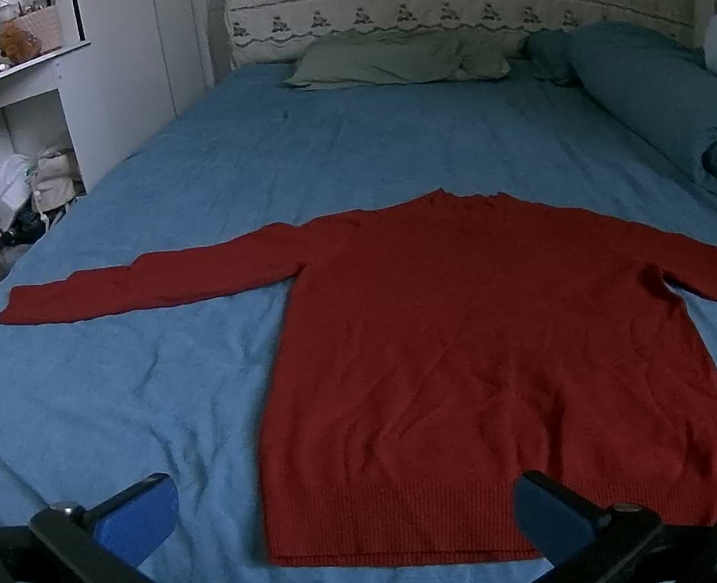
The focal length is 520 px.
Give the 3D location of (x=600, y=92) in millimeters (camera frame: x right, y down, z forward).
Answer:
(622, -535, 1185)

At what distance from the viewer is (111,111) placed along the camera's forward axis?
50.81 inches

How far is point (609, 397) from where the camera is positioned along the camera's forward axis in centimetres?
40.6

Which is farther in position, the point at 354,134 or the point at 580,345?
the point at 354,134

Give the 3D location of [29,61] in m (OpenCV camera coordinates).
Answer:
(-0.744, -0.562, 0.944)

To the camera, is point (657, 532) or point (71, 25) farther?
point (71, 25)

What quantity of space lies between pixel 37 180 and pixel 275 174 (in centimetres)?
75.6

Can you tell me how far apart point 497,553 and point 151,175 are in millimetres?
904

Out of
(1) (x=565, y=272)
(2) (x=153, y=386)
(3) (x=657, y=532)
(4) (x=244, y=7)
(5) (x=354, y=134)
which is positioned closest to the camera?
(3) (x=657, y=532)

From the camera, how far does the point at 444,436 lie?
385 millimetres

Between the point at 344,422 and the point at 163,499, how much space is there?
0.954 feet

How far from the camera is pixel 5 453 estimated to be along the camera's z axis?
1.273 ft

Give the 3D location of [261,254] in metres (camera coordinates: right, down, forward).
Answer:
(-0.118, -0.046, 0.630)

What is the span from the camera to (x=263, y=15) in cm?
175.3

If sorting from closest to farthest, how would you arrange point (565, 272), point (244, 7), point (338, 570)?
point (338, 570) < point (565, 272) < point (244, 7)

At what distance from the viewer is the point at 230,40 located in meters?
1.803

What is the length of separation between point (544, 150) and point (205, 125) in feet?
2.543

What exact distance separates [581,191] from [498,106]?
20.38 inches

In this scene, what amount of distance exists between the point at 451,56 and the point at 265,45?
737 mm

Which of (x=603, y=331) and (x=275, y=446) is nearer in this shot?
(x=275, y=446)

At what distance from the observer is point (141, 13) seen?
56.99 inches

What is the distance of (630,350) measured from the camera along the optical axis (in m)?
0.454

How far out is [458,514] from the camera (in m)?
0.328
